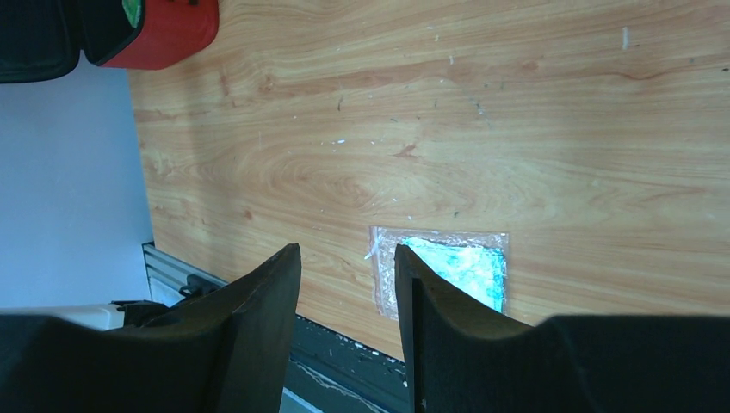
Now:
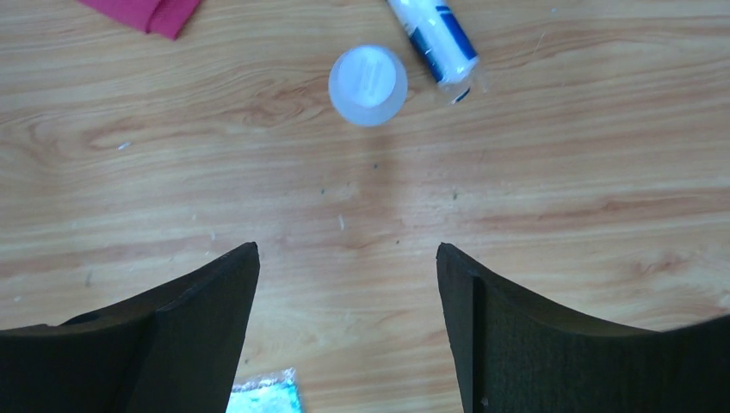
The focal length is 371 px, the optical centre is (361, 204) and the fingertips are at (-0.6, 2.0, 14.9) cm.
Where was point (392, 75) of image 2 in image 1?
out of view
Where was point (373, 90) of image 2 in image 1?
out of view
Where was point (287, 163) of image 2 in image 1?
out of view
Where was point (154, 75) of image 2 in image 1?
out of view
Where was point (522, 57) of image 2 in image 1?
out of view
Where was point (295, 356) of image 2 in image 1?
[513, 221]
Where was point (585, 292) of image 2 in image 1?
out of view
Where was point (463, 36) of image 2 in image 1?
out of view
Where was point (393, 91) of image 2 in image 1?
out of view
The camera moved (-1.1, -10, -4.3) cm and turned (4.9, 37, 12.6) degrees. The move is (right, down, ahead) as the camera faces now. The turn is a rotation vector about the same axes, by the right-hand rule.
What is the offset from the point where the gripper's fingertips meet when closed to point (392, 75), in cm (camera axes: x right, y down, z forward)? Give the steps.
In image 1: out of view, so can't triangulate
Depth by eye ≈ 17.8 cm
Right of the camera = (x - centre x) * depth / focal length = (392 - 361) * 17.8 / 371 = 1.5 cm
Down from the camera = (y - centre y) * depth / focal length = (75 - 204) * 17.8 / 371 = -6.2 cm
From the fingertips = (right, down, depth) - fingertips = (1.5, -6.2, 17.8) - (-0.6, 2.0, 14.9) = (2.1, -8.2, 2.9) cm
Would the fingertips close on that exact spot? no
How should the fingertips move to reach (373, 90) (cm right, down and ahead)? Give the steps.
In image 1: out of view, so can't triangulate
Depth by eye ≈ 18.0 cm
Right of the camera = (x - centre x) * depth / focal length = (373 - 361) * 18.0 / 371 = 0.6 cm
Down from the camera = (y - centre y) * depth / focal length = (90 - 204) * 18.0 / 371 = -5.5 cm
From the fingertips = (right, down, depth) - fingertips = (0.6, -5.5, 18.0) - (-0.6, 2.0, 14.9) = (1.2, -7.5, 3.1) cm
Would the fingertips close on that exact spot? no
